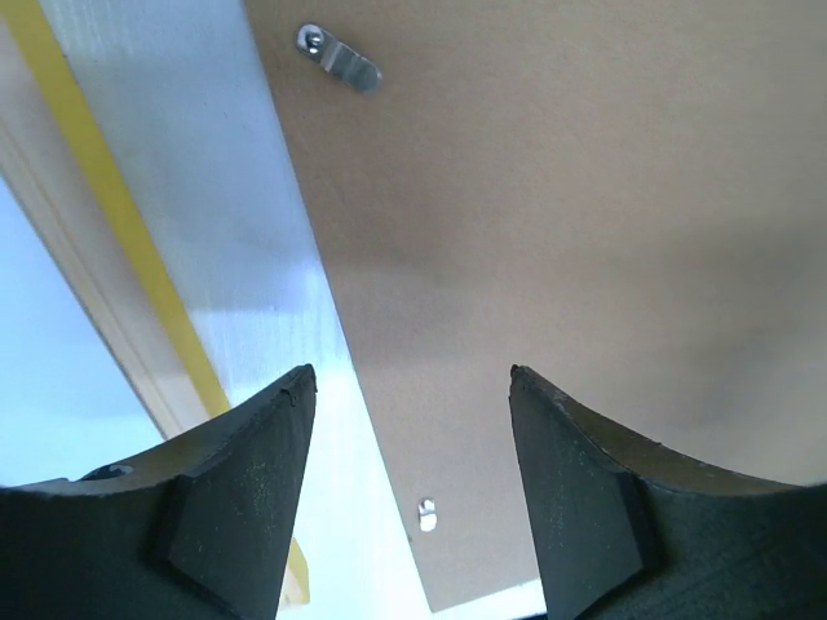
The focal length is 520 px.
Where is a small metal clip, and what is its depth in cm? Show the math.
Pixel: (317, 44)
Edges: (299, 32), (378, 86)
Apparent size = √((378 − 299)² + (86 − 32)²) = 96 px
Real size ≈ 2.1 cm
Depth = focal length × real size ÷ apparent size = 520 × 2.1 ÷ 96 = 11.4 cm
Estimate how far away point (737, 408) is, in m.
0.24
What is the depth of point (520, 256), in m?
0.17
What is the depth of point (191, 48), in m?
0.12
